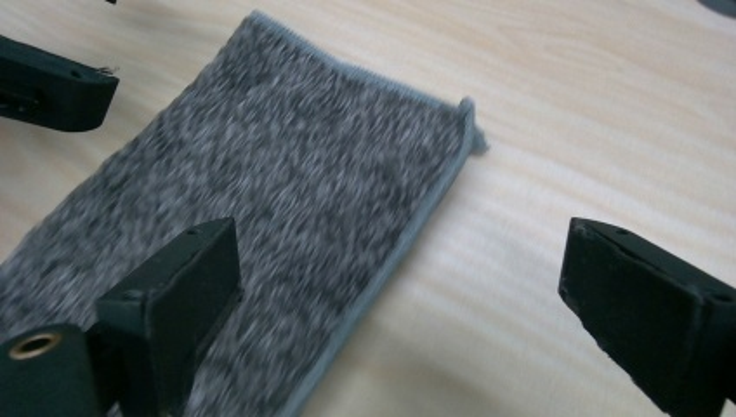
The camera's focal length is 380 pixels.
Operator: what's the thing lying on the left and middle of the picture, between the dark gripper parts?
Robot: it's a fuzzy dark grey piece of fabric with a lighter blue-grey stitched edge, like a small mat or cloth.
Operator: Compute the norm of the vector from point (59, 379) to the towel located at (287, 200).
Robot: 11.1 cm
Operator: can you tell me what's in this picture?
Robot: a fuzzy grey cloth or mat with a stitched border lies on a light wood-grain surface, with black gripper parts around it.
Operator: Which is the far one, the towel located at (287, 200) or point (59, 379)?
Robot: the towel located at (287, 200)
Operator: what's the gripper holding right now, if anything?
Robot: nothing, it looks empty
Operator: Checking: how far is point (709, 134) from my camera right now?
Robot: 16.5 cm
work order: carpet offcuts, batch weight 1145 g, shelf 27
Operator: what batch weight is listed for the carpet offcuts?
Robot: the batch weight is listed as 1145 g.
